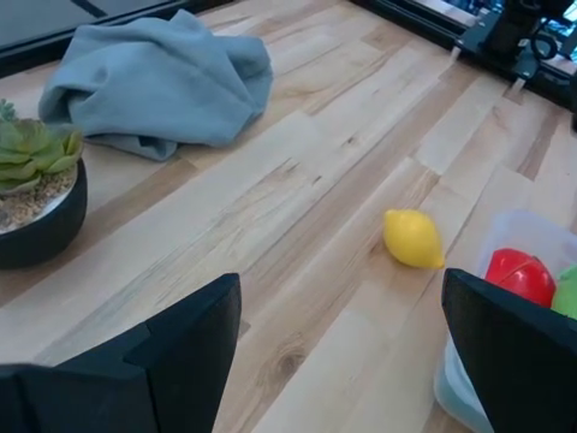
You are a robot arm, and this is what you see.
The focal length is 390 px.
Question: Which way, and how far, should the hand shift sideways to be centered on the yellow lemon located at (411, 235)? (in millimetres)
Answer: 76mm to the right

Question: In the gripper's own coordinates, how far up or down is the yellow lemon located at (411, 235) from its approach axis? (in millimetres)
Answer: 63mm down

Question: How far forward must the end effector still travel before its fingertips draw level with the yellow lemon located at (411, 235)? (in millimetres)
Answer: 196mm

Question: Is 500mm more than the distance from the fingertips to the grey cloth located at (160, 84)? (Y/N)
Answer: Y

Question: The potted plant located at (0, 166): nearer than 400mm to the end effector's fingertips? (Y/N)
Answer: Y

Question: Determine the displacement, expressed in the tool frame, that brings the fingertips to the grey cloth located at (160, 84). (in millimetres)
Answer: 140mm to the left, 51mm up, 271mm forward

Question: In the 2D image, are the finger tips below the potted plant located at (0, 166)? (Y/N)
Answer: Y

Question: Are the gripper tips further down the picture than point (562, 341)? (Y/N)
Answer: N

